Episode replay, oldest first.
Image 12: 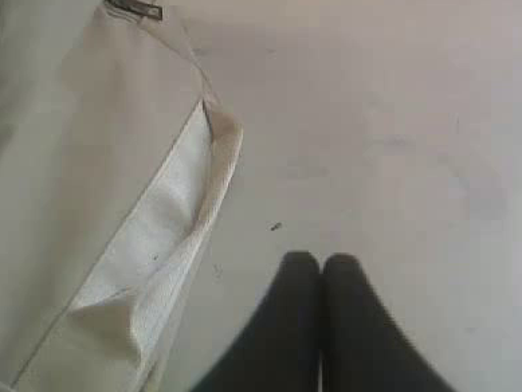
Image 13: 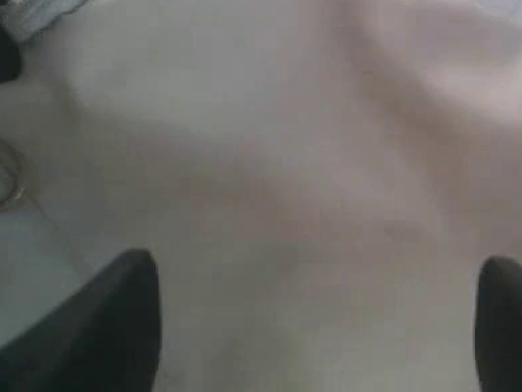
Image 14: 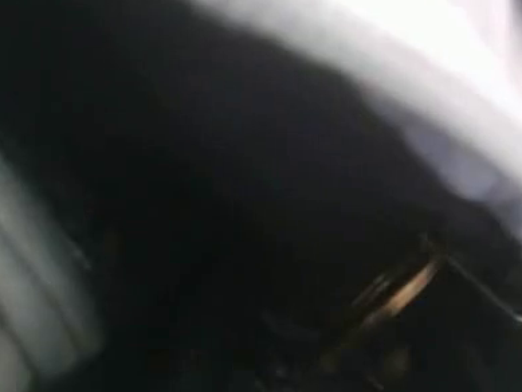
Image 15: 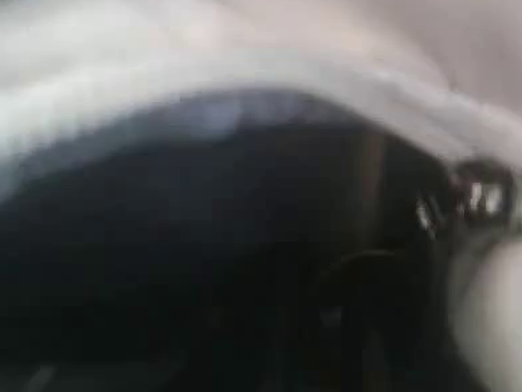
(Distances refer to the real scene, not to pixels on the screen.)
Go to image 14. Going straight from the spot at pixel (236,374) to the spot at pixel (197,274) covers 17 mm.
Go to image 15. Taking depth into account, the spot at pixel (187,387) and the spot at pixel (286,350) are 14 mm apart.
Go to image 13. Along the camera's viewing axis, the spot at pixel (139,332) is 111 mm out.
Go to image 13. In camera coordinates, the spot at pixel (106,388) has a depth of 98 mm.
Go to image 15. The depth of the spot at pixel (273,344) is 89 mm.
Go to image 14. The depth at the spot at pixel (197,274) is 107 mm.
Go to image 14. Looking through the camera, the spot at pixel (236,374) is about 99 mm away.
